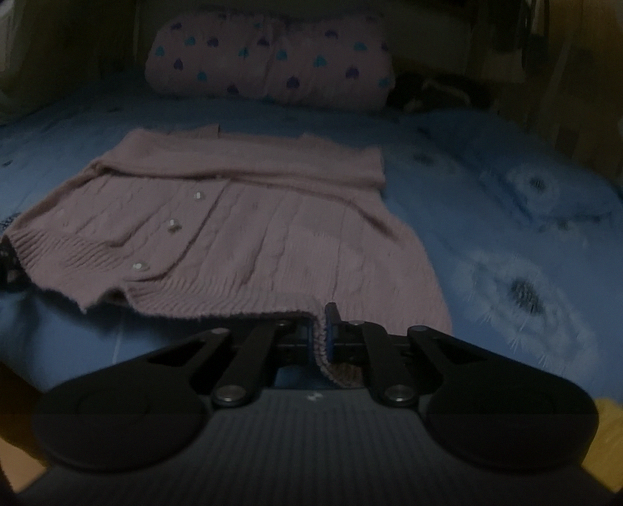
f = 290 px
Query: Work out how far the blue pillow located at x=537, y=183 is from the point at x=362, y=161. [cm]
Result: 34.7 cm
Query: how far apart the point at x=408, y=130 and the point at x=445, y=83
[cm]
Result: 58.0 cm
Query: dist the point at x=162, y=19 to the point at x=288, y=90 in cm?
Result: 116.8 cm
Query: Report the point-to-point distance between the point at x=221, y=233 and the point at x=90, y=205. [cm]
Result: 17.9 cm
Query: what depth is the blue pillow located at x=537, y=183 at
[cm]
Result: 42.1 cm
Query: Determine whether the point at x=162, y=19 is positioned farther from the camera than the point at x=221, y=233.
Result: yes
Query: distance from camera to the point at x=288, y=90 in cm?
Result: 81.1 cm
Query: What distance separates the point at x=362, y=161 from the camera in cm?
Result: 43.6 cm
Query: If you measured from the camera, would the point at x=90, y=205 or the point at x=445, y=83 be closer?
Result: the point at x=90, y=205
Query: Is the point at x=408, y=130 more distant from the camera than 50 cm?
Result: yes
